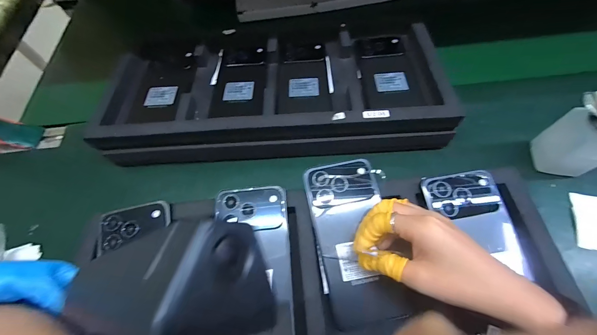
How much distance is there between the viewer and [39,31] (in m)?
0.63

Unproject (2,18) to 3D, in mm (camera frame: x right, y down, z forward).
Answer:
(-622, -314, 568)

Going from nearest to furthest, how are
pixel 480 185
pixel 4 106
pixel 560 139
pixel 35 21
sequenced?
pixel 480 185, pixel 560 139, pixel 4 106, pixel 35 21

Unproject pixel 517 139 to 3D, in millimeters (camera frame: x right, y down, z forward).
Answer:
(320, -40, 395)

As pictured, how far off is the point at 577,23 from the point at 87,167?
1068 millimetres

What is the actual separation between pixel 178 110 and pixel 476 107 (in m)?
0.46

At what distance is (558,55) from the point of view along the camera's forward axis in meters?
0.46

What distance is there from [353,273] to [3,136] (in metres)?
0.54

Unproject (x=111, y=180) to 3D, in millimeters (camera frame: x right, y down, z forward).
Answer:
(-286, 20, 414)

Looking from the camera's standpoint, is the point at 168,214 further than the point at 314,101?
No

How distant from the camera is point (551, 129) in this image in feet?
1.15

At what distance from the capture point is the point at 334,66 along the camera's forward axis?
1.379ft

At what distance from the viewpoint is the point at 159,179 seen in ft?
1.36

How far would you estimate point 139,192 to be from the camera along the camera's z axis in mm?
414

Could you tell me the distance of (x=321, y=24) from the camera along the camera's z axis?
1.555 ft

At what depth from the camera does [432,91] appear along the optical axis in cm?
36.4

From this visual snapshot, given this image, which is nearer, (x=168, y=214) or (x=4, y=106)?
(x=168, y=214)

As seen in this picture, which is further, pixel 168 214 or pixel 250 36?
pixel 250 36

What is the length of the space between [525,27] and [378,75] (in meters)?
0.47

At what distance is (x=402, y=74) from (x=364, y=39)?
0.10 metres

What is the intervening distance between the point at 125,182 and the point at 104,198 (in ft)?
0.12

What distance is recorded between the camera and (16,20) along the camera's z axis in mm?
593

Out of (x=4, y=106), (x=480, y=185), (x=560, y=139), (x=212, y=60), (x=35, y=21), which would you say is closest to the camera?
(x=480, y=185)
